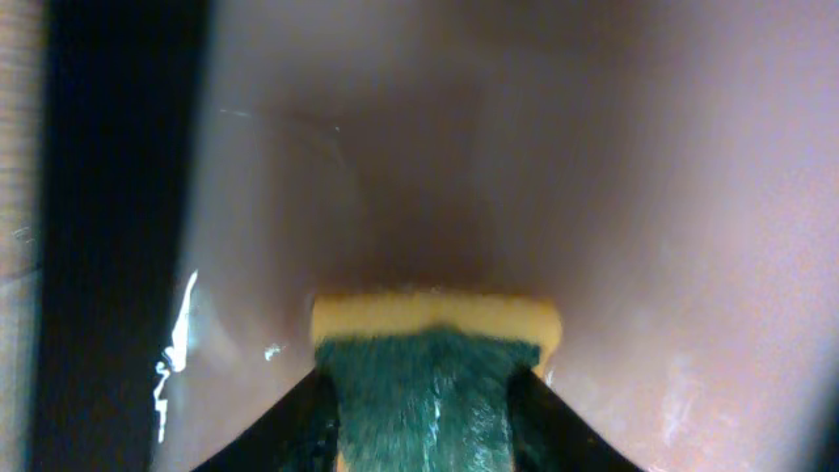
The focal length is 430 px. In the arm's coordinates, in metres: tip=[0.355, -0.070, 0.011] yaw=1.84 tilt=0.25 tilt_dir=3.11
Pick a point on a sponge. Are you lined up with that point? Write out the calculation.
Sponge: pixel (433, 316)
Going straight down, the gripper lands at: (417, 387)
Offset right in the picture ≈ 0.003 m
Offset up in the picture ≈ 0.019 m
Picture right, in the arm's axes = (cos(yaw), sin(yaw)) = (cos(1.84), sin(1.84)) = (-0.266, 0.964)
Picture up, in the arm's axes = (-sin(yaw), cos(yaw)) = (-0.964, -0.266)
Move = offset right × picture right + offset up × picture up = 0.003 × (-0.266, 0.964) + 0.019 × (-0.964, -0.266) = (-0.019, -0.002) m
Target = tip + move = (0.355, -0.070) + (-0.019, -0.002) = (0.336, -0.072) m
Length of the move = √((-0.019)² + (-0.002)²) = 0.019 m
Lined up (within 0.02 m)? 0.019 < 0.02, so yes
